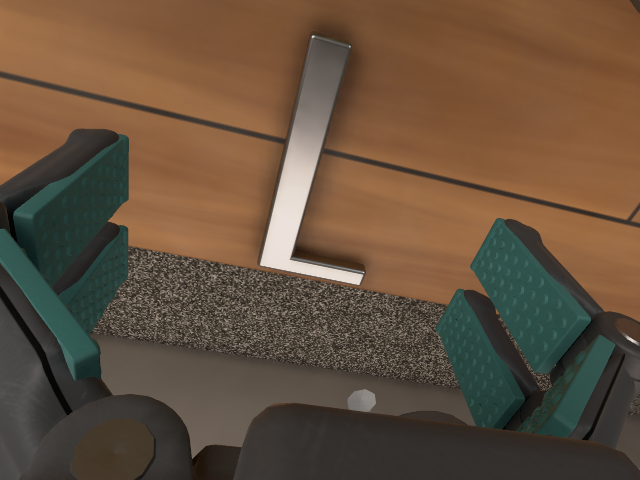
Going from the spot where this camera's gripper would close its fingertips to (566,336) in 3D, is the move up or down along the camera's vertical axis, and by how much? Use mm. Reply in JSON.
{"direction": "down", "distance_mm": 21}

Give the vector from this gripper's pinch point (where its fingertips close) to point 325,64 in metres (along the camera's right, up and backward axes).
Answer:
(0.006, 0.065, -0.012)

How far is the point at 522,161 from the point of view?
0.179m

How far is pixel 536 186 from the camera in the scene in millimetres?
186

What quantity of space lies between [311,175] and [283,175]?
0.038 ft

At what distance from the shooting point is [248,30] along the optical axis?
14.9cm

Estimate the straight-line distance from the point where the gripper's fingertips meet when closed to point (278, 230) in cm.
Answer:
5.2

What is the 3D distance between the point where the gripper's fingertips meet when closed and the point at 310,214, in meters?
0.057

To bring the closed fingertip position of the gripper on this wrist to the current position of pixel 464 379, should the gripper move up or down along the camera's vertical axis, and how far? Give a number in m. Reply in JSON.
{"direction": "down", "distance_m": 0.043}

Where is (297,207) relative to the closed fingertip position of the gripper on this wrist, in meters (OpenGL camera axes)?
(-0.006, 0.016, -0.044)

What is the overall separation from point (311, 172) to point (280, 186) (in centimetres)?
1.5

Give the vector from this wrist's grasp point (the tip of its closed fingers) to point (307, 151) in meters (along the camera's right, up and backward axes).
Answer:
(-0.001, 0.038, -0.030)

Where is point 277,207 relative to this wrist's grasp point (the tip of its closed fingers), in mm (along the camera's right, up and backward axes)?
(-14, 16, -44)

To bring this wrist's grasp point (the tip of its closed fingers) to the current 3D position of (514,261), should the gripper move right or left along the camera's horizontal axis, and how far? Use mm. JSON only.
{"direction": "right", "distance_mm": 60}

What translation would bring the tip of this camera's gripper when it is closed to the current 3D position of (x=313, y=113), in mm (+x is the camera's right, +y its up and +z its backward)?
(2, 51, -22)

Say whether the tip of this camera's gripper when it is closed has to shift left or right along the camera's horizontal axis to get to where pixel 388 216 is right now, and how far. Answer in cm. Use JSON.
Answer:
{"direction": "right", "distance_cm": 3.6}

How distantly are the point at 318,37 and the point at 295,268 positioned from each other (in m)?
0.101

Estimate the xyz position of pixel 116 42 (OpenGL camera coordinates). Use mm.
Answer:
(-74, 72, -150)

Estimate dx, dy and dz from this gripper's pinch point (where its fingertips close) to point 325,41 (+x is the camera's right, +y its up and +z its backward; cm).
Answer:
(0.6, 7.2, -0.8)

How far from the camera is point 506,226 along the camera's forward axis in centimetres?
12.7
